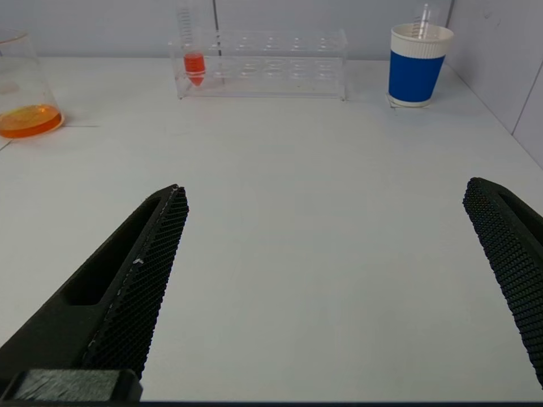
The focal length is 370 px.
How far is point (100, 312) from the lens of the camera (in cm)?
7.7

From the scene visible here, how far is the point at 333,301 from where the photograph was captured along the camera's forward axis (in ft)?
0.83

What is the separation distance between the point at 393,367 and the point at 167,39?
0.65m

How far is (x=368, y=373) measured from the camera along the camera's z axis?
0.696 ft

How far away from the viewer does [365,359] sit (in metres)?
0.22

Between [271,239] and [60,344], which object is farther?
[271,239]

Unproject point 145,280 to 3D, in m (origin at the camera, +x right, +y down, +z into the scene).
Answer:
(-0.031, 0.019, 0.093)

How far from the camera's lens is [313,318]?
24.3cm

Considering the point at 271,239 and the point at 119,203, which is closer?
the point at 271,239

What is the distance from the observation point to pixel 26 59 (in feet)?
1.39

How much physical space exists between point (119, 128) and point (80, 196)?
0.447ft

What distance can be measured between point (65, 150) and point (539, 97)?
52.5cm

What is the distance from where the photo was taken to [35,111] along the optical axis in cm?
44.9

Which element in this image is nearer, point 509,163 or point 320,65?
point 509,163

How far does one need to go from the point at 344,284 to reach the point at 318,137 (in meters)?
0.22

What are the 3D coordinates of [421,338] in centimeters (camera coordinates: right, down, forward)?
(9.6, 8.7, 22.8)

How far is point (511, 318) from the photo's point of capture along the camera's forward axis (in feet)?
0.77
